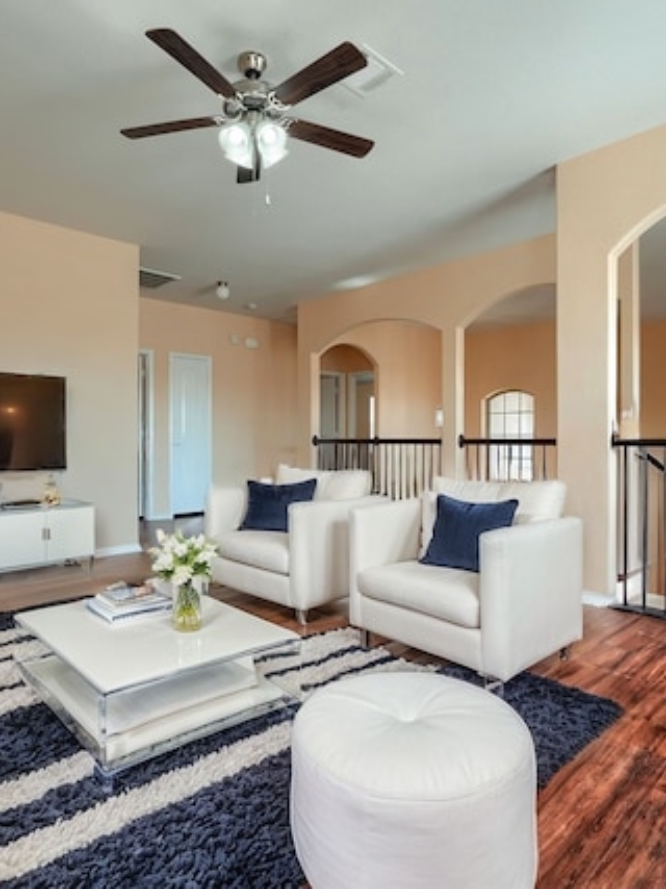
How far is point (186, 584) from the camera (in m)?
2.092
